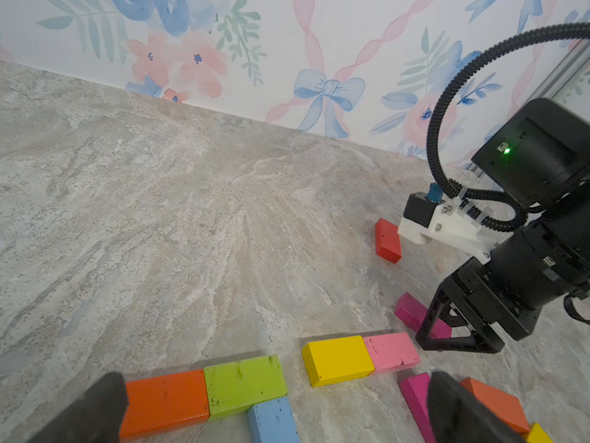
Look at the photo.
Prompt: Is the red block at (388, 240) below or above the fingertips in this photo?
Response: Above.

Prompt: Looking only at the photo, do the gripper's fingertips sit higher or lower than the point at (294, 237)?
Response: Lower.

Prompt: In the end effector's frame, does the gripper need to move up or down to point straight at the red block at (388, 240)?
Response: down

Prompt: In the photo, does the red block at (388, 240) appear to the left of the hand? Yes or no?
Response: No.

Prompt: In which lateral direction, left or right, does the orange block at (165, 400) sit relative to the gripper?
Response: left

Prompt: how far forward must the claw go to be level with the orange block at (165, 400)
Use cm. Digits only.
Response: 6.3

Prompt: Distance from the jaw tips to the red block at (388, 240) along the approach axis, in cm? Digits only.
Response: 28.2

